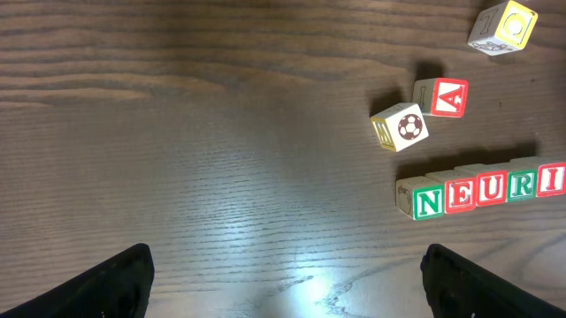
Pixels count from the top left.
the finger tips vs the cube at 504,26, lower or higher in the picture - lower
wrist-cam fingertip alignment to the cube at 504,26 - right: 17.6 cm, then up: 6.8 cm
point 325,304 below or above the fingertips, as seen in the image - below
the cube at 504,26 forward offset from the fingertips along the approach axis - 18.1 cm
